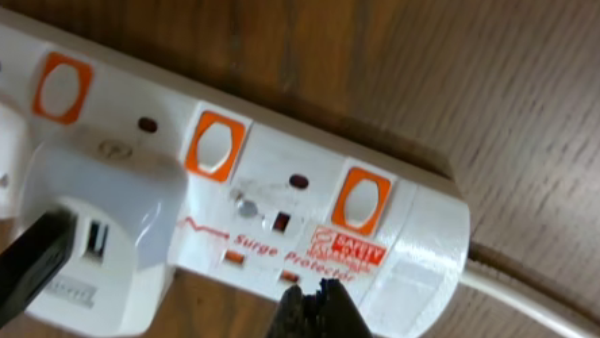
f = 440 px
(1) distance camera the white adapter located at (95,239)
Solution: 128 mm
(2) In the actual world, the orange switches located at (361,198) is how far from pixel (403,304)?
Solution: 48 mm
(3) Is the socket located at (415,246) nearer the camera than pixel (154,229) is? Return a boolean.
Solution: False
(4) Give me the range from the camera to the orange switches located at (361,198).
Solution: 154 mm
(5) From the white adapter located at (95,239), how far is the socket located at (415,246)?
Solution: 105 mm
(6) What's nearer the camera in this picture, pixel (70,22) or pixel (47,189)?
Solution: Pixel (47,189)
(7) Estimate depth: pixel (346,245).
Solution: 160 mm
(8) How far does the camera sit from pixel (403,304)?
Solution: 169 mm
